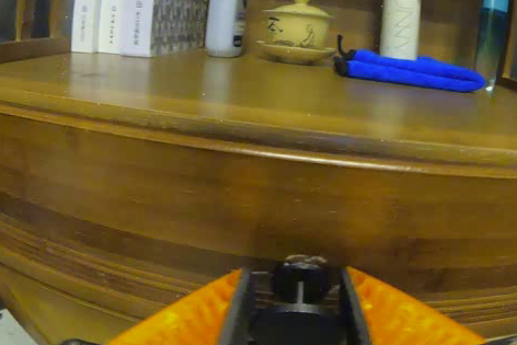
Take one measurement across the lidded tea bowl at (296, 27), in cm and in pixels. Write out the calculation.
True span: about 6.6 cm
Opposite edges: (265, 29), (329, 29)
Span in the image = 329 - 265 = 64 px
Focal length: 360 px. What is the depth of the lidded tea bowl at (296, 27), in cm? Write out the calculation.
Distance = focal length * true span / span in the image = 360 * 6.6 / 64 = 37.1 cm
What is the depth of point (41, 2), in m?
0.26
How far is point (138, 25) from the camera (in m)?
0.31
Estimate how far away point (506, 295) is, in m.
0.15
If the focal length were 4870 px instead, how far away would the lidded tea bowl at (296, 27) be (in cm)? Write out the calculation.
Distance = focal length * true span / span in the image = 4870 * 6.6 / 64 = 502.2 cm
